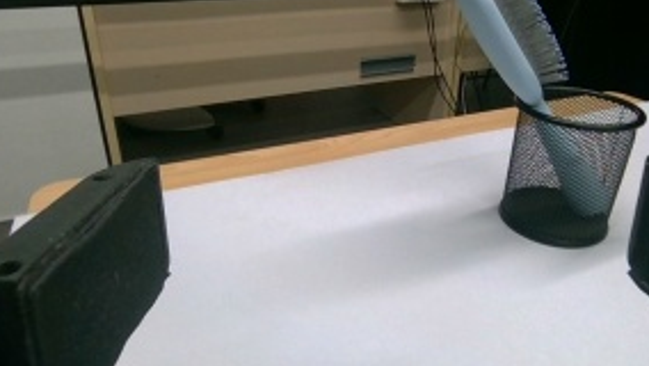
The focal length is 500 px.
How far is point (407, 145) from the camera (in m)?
0.569
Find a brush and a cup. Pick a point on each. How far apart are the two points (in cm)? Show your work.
Brush: at (501, 12), depth ≈ 31.7 cm
Cup: at (572, 140), depth ≈ 33.0 cm
Gap across the image ≈ 9.7 cm
Depth gap = 33.0 − 31.7 = 1.3 cm
Distance = √(gap across the image² + depth gap²) = √(9.7² + 1.3²) = 9.8 cm
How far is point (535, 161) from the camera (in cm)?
35.3
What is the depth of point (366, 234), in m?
0.373
